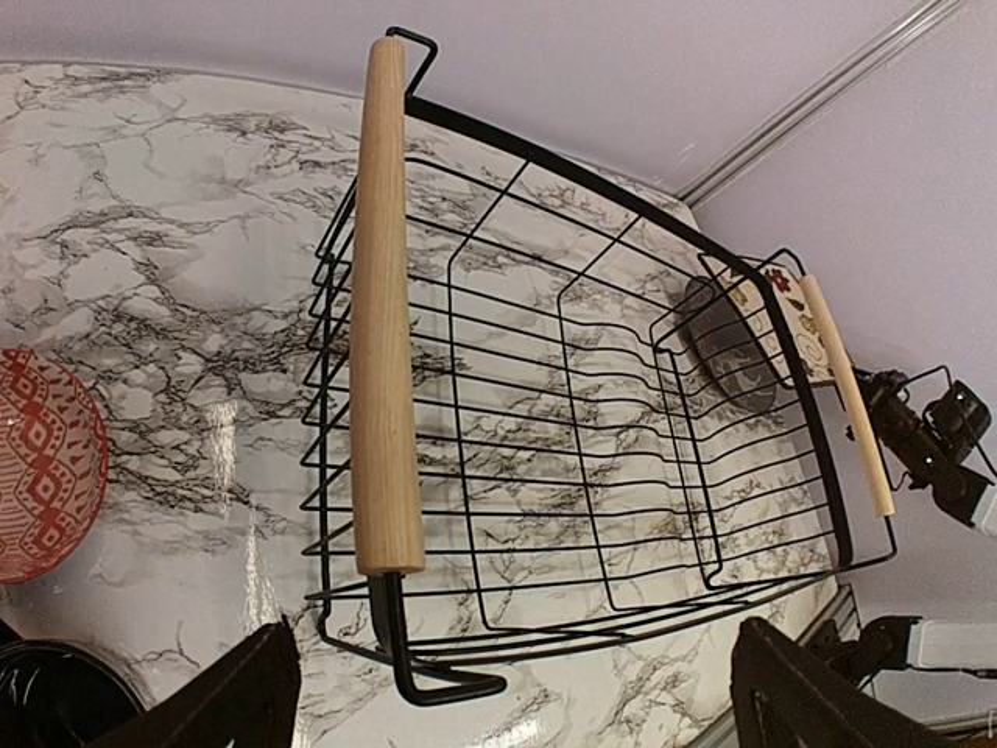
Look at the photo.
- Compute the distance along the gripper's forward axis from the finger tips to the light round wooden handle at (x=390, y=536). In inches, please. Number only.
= 1.4
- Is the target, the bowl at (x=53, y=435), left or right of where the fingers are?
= left
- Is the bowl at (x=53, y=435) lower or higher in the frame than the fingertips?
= higher
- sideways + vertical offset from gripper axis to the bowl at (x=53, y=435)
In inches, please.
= left by 10.0, down by 1.1
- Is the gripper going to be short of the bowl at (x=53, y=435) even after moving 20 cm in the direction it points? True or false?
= false
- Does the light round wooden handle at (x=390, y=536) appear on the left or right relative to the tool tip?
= left
